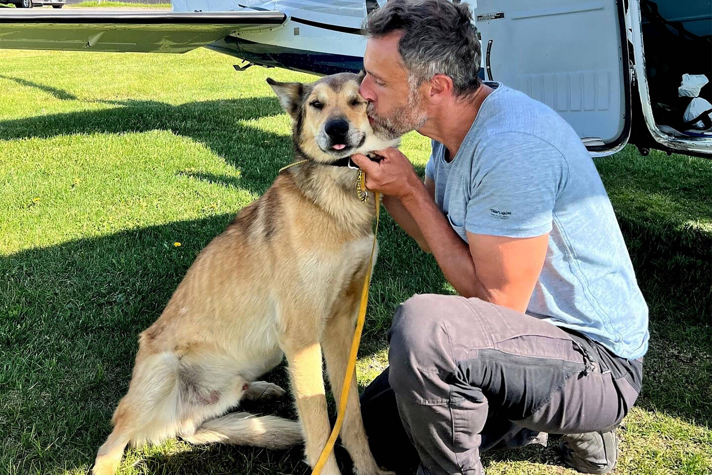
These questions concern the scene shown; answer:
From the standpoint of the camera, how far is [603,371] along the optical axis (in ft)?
6.59

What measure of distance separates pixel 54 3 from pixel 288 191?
101ft

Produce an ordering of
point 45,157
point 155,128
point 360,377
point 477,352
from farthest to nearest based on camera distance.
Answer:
point 155,128 > point 45,157 > point 360,377 > point 477,352

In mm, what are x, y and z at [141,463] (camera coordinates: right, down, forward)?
(-895, 943, 2453)

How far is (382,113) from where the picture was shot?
93.0 inches

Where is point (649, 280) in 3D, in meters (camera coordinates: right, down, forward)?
(1.94, 0.28, 3.88)

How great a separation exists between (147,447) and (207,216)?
262 cm

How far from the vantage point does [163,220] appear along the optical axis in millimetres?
4785

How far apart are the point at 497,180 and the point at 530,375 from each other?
0.64m

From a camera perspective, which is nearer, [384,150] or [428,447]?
[428,447]

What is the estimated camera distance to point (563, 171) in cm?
193

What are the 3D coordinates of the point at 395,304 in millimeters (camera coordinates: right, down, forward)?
(244, 418, 3641)

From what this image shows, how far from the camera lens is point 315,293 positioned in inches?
93.4

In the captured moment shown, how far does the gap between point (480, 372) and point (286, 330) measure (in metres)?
0.86

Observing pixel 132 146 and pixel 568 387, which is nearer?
pixel 568 387

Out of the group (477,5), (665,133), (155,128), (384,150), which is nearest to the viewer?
(384,150)

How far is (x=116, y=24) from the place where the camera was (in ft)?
23.9

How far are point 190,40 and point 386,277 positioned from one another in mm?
5943

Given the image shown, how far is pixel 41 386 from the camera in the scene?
291cm

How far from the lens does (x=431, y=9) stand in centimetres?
214

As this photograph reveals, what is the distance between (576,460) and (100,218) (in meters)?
4.02

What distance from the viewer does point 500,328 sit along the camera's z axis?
1.89 meters

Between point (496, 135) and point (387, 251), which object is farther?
point (387, 251)
